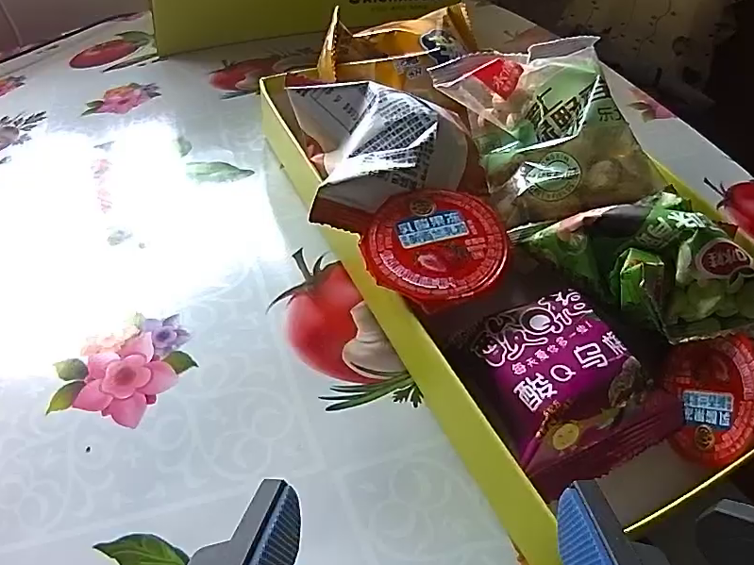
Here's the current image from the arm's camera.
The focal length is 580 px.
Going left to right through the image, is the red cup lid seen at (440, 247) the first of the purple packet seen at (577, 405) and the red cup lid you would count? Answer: yes
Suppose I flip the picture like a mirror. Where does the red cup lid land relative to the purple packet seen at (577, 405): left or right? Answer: right
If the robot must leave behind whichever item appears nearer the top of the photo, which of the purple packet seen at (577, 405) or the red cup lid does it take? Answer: the purple packet
